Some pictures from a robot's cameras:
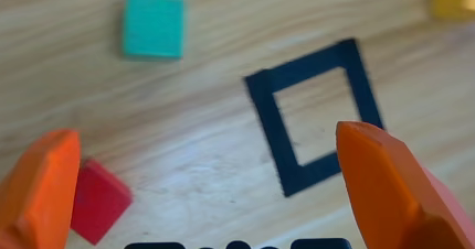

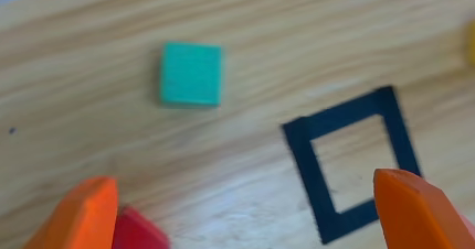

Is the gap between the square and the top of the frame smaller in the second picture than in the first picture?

no

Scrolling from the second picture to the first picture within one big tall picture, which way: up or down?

down

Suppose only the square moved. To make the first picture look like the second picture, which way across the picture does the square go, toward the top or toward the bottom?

toward the bottom

